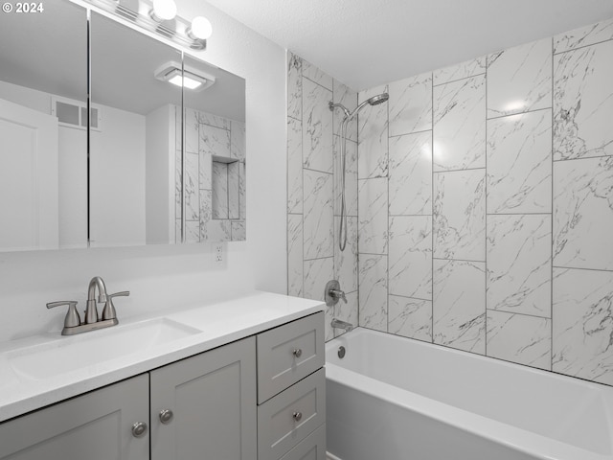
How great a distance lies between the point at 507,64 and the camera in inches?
79.7

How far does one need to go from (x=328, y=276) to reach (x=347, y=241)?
361 mm

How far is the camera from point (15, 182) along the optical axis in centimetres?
100

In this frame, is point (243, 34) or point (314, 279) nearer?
point (243, 34)

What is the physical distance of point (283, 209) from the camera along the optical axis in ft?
6.65

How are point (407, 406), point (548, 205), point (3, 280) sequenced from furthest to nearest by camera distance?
1. point (548, 205)
2. point (407, 406)
3. point (3, 280)

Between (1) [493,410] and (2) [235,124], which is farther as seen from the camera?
(1) [493,410]

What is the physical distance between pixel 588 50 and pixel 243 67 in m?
1.86

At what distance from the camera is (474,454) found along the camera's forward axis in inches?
53.1

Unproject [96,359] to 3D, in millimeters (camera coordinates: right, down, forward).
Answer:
(-645, 398, 1012)

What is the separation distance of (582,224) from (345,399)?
1.60m

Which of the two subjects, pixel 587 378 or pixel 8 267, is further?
pixel 587 378

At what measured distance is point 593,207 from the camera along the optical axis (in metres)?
1.78

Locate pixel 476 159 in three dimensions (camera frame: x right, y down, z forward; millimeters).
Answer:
(1103, -457, 2141)

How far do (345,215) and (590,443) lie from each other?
1813 millimetres

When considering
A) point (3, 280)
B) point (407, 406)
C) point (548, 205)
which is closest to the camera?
point (3, 280)

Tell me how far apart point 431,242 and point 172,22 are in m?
1.98

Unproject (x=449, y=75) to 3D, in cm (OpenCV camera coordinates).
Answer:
(97, -105, 225)

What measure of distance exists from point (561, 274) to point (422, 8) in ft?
5.33

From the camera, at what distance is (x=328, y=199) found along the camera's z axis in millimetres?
2375

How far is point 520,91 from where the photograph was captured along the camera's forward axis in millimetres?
1985

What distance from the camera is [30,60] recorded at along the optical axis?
1046 mm

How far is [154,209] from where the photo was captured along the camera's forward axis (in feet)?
4.41
